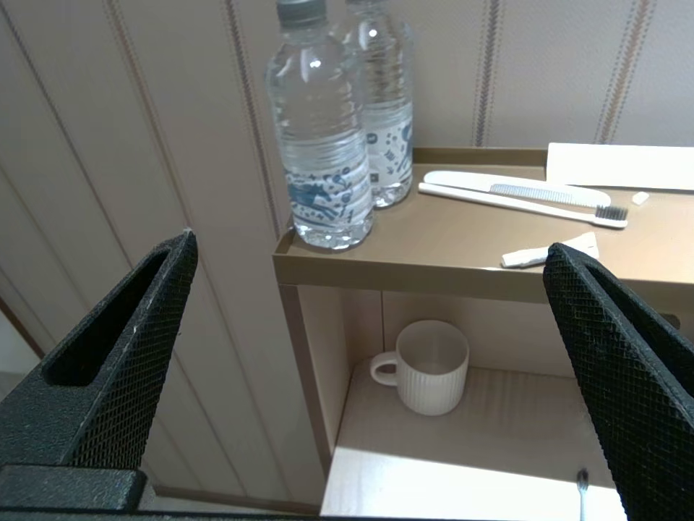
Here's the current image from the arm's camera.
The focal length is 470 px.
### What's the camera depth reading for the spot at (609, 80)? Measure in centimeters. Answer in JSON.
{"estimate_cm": 44.5}

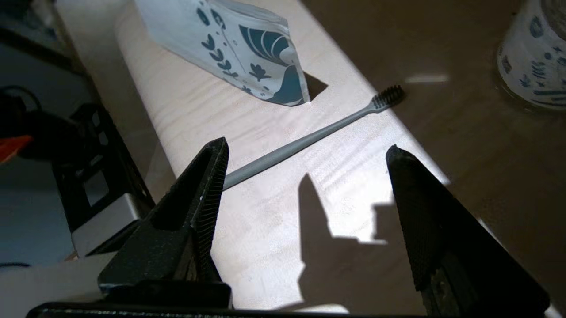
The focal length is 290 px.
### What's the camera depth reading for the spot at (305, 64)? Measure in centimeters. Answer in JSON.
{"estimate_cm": 25.2}

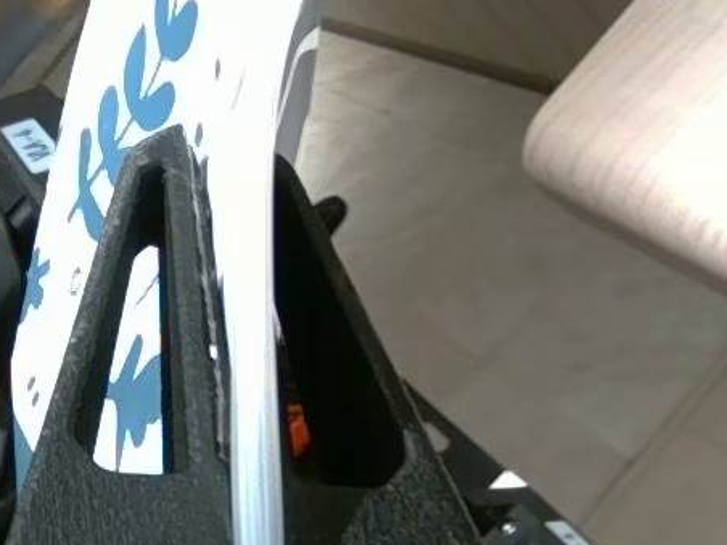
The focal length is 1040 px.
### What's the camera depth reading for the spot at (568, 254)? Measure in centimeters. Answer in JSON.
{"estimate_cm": 176.3}

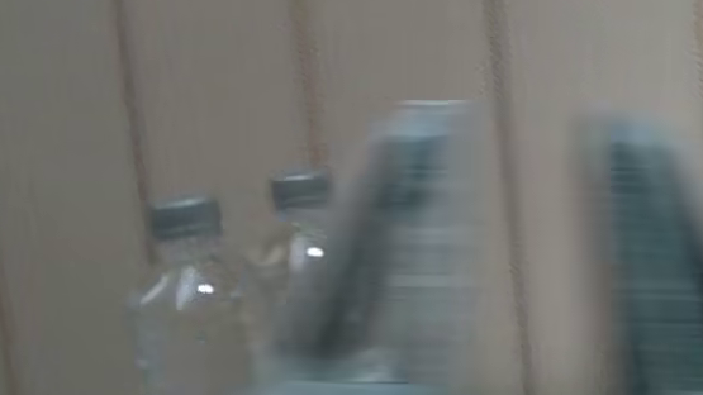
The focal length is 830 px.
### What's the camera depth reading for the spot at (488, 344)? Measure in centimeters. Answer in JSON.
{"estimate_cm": 49.5}

